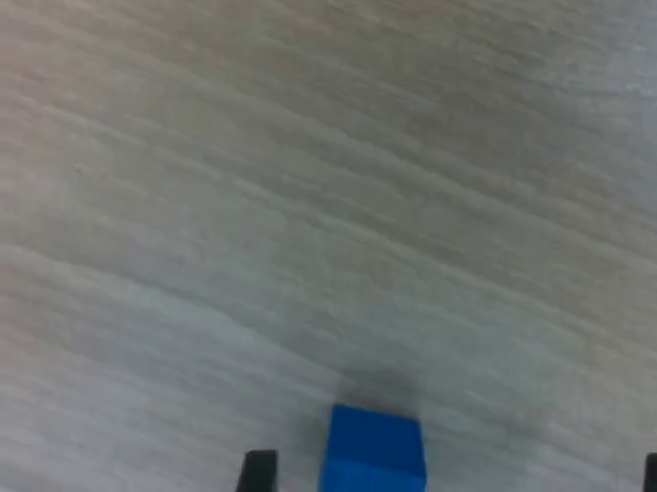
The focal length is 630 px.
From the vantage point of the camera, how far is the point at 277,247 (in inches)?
6.59

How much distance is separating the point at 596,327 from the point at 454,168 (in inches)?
2.26

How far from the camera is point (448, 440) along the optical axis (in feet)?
0.592

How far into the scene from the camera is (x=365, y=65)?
152 mm

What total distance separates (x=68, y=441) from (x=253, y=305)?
74 mm

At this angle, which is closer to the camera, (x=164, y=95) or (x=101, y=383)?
(x=164, y=95)

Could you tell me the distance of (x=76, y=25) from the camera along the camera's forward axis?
0.155 meters

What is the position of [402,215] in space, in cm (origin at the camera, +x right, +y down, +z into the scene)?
(2.0, -0.8, 16.2)

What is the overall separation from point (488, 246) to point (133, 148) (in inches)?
3.73

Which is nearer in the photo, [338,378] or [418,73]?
[418,73]

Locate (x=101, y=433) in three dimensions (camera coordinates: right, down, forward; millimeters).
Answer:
(-68, 56, 190)

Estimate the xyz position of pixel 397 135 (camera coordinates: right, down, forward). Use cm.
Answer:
(1.7, -2.8, 15.6)

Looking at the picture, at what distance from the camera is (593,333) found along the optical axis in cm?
16.7

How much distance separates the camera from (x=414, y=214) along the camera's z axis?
0.530 ft

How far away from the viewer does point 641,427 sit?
0.174 metres

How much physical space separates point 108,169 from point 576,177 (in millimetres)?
119

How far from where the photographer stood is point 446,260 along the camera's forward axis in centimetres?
16.5

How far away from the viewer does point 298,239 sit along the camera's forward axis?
0.545 ft

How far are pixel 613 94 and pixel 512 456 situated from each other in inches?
4.00

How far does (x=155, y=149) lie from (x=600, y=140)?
11.0cm
